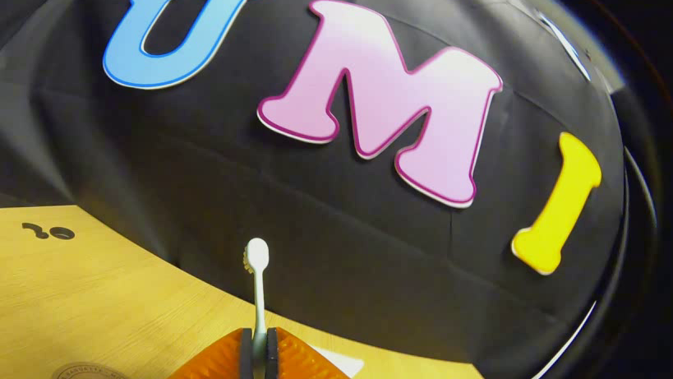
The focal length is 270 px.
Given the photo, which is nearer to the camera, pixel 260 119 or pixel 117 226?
pixel 260 119

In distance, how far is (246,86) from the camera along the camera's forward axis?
0.37m

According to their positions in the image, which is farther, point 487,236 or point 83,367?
point 487,236

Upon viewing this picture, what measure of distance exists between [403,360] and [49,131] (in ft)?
3.30

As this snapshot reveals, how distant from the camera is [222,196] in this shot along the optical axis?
0.40 metres

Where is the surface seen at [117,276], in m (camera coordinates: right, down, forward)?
(-0.358, 0.163, 0.302)

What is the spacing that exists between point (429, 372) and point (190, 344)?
1.507 ft

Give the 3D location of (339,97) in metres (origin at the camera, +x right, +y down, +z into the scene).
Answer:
(0.012, -0.155, 0.375)

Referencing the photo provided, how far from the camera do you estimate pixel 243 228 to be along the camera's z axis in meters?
0.41

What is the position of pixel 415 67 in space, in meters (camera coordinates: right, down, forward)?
(0.141, -0.221, 0.375)

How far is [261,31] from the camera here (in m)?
0.35

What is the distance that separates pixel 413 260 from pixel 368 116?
0.26 m

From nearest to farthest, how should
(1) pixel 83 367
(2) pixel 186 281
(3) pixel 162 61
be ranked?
(1) pixel 83 367, (3) pixel 162 61, (2) pixel 186 281

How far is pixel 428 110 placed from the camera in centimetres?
38.3

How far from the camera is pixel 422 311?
1.359ft

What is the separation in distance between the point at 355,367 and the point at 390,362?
92mm

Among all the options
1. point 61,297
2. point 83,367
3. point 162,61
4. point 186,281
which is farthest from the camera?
point 186,281

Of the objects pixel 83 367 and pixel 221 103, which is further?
pixel 221 103

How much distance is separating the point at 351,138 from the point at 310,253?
0.21 metres

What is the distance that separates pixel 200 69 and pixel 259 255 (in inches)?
15.00

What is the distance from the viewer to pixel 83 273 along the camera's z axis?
25.0 cm

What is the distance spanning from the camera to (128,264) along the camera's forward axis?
35.7cm

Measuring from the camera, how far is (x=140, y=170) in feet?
1.29
